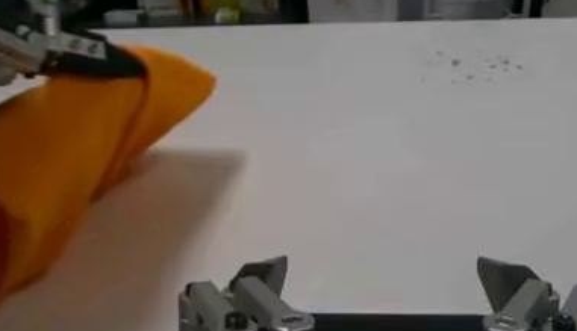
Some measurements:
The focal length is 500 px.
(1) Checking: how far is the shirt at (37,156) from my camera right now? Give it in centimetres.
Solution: Roughly 28.6cm.
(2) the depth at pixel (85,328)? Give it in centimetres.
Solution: Looks like 28.8cm.
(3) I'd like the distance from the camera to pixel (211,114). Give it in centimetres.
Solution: It's about 48.8cm away.
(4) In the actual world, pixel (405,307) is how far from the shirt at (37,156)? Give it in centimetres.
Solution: The distance is about 21.3cm.
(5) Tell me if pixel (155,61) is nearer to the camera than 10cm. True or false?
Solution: false
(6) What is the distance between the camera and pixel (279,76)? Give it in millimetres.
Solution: 547mm or so.
